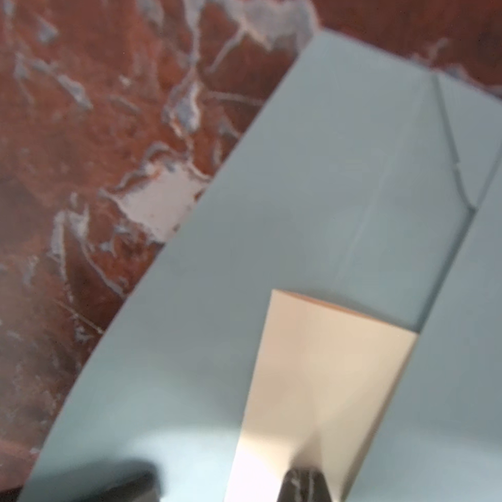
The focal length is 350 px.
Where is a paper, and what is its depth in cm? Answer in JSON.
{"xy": [331, 355], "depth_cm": 7.8}
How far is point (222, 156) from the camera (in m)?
0.066
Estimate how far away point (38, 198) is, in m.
0.078
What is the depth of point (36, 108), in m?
0.070
